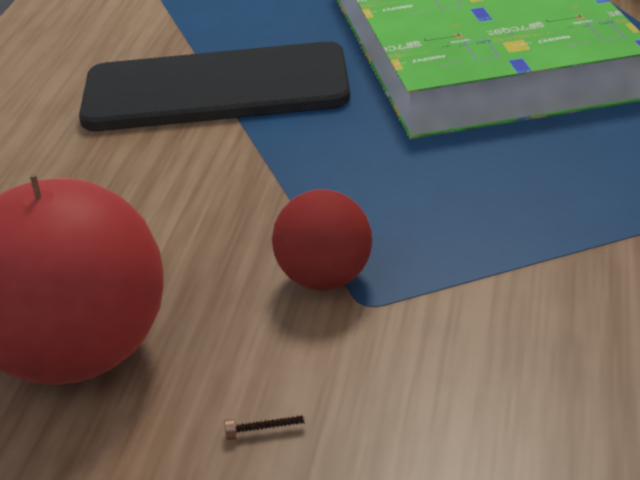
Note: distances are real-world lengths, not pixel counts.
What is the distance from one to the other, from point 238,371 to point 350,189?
140 millimetres

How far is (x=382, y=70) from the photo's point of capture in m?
0.702

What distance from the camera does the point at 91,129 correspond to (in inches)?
26.91

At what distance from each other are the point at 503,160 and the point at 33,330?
0.864 ft

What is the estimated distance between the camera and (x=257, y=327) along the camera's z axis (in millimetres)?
533

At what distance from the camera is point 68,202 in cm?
48.2

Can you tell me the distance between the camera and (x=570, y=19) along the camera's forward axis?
0.692 metres

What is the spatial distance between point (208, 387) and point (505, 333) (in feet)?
0.399

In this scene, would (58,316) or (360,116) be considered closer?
(58,316)

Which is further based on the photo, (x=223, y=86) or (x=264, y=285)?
(x=223, y=86)

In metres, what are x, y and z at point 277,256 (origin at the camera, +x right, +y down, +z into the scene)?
(-0.018, 0.007, 0.537)

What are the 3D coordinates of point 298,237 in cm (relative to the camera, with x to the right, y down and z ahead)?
(-0.9, -0.1, 52.5)

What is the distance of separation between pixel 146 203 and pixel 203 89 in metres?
0.103

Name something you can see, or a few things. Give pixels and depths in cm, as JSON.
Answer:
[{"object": "ball", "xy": [322, 239], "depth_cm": 52.3}, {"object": "phone", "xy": [214, 86], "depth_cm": 70.1}]

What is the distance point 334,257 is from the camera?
525 mm

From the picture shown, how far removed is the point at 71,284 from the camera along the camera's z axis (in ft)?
1.529

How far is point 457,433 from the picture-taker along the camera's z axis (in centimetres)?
47.1

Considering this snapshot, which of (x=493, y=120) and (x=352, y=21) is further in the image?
(x=352, y=21)
